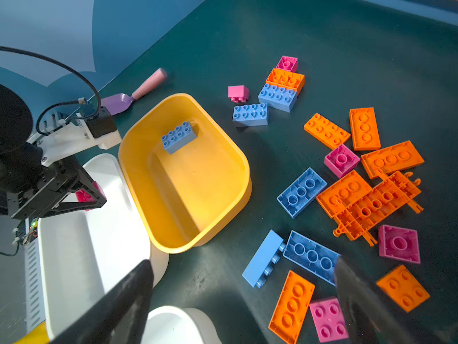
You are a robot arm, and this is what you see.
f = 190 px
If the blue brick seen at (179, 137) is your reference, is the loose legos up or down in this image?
down
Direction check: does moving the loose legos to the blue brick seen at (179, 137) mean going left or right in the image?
left
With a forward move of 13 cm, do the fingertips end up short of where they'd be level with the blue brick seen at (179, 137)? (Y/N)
Y
